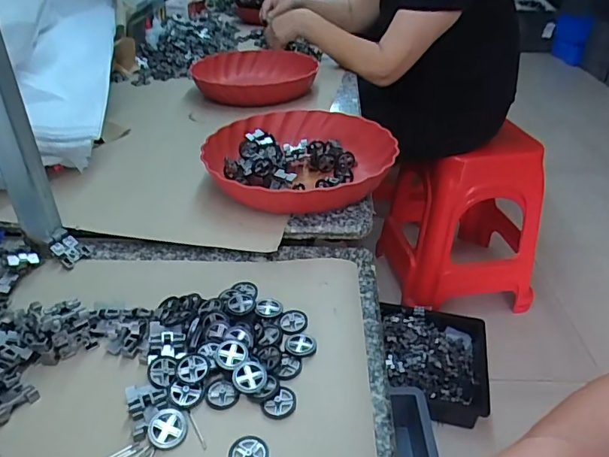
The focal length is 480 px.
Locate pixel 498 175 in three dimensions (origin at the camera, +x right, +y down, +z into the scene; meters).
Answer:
(0.489, -0.134, 1.221)

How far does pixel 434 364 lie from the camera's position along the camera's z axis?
1181 millimetres

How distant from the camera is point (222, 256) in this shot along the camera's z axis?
53.4cm

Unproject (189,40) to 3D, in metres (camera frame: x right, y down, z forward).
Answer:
(-0.258, -0.424, 1.090)

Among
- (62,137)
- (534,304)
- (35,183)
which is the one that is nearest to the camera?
(35,183)

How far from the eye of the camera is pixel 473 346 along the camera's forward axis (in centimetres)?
129.5

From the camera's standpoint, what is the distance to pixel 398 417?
3.532 ft

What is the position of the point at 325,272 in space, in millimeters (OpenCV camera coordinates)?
(22, 46, 505)

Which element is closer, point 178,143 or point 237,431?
point 237,431

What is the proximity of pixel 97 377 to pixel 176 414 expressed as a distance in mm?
89

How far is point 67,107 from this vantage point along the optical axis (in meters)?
0.645

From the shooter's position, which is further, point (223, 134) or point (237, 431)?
point (223, 134)

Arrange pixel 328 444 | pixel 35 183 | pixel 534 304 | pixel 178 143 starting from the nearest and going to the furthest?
pixel 328 444 < pixel 35 183 < pixel 178 143 < pixel 534 304

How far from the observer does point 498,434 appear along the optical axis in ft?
3.609

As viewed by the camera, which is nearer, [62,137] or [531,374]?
[62,137]

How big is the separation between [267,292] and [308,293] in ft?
0.135

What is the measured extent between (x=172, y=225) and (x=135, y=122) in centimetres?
18.4

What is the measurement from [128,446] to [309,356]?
0.152 metres

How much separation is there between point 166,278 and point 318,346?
0.193 metres

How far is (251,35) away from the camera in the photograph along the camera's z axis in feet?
4.328

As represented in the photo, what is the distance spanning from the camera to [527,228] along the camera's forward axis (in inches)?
51.62

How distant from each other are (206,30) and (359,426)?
104.1cm

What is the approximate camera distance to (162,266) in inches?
20.63
